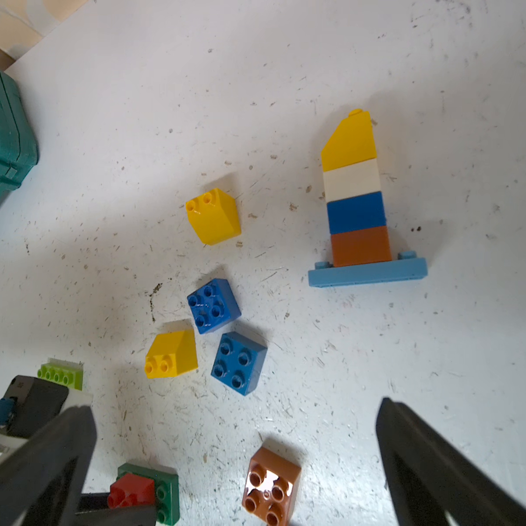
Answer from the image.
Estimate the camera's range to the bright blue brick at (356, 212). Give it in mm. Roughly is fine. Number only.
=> 178
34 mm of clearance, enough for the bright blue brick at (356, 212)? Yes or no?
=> yes
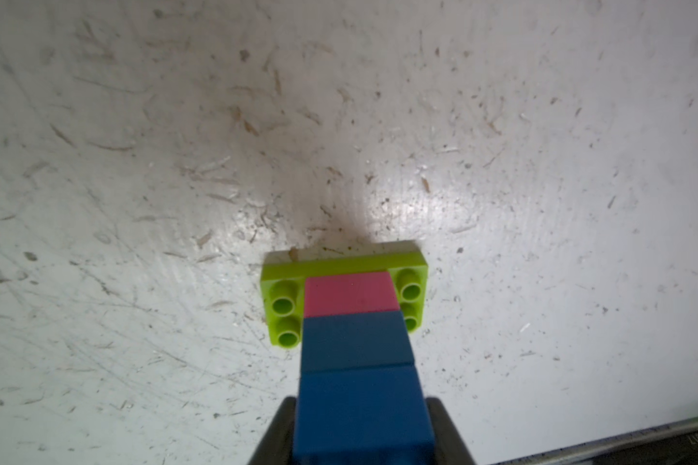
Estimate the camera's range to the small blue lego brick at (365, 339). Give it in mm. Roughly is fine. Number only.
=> 92
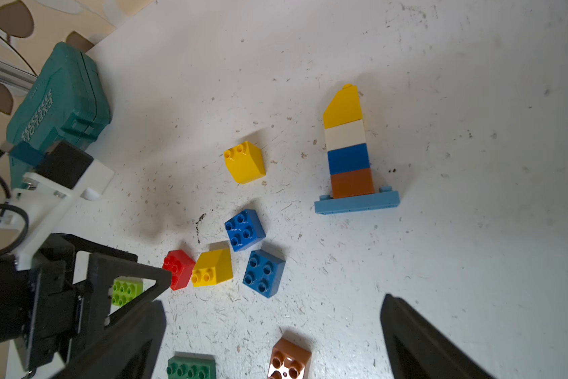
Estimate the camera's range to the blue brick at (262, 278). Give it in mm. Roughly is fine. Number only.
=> 219
